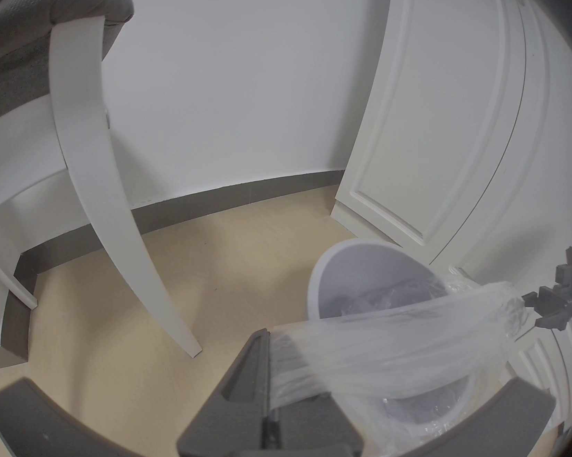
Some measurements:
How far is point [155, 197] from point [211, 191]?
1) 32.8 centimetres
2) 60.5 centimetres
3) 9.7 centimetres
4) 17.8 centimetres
4) 17.8 centimetres

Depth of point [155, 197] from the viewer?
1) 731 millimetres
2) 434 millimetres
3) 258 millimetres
2) 434 millimetres

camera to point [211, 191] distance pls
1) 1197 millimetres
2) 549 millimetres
2) 549 millimetres

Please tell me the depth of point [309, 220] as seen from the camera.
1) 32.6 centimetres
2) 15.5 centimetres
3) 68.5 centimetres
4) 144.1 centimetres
3) 68.5 centimetres

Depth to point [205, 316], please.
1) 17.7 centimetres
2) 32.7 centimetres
2) 32.7 centimetres

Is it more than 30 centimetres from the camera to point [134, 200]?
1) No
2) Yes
2) Yes

